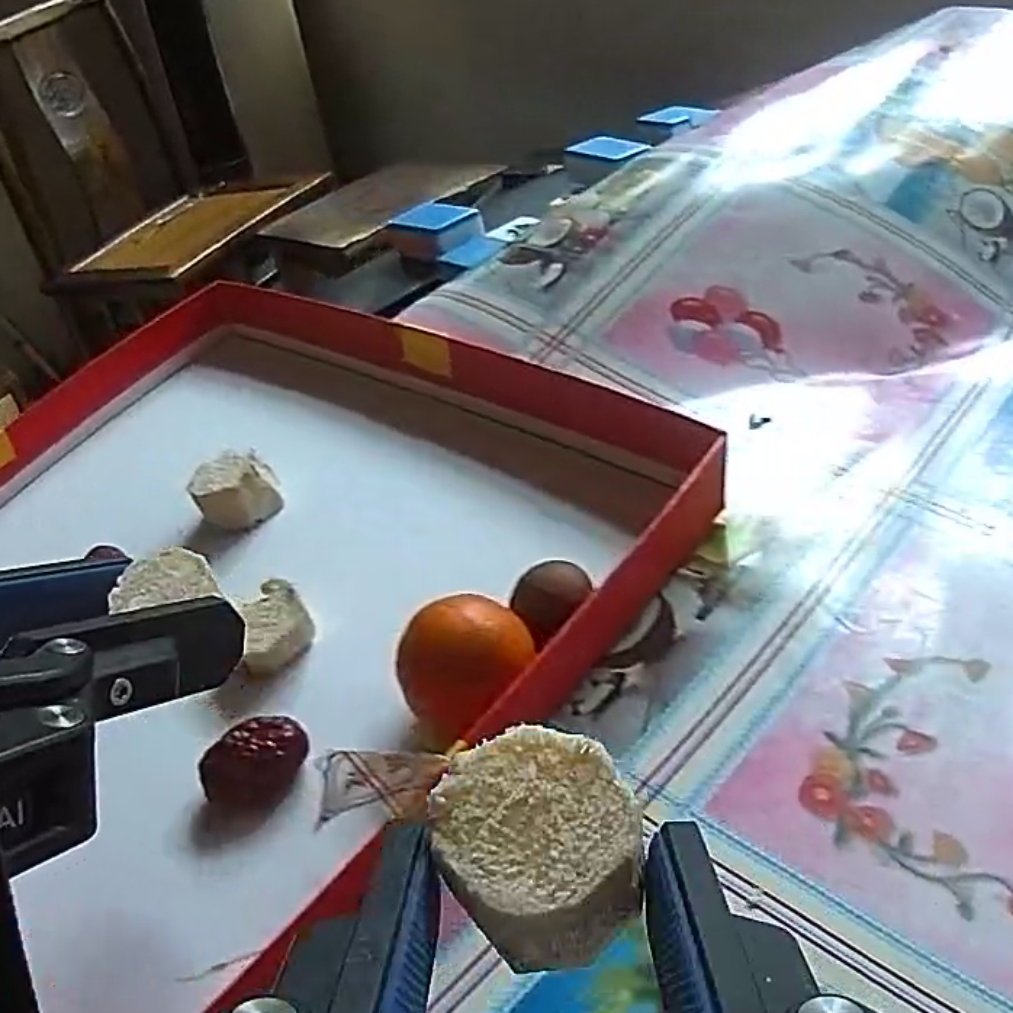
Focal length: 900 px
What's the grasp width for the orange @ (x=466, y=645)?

~3.4 centimetres

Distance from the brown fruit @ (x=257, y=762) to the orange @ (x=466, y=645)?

~6.1 centimetres

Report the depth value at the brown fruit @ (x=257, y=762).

~21.4 centimetres

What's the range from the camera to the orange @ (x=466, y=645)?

~21.1 centimetres

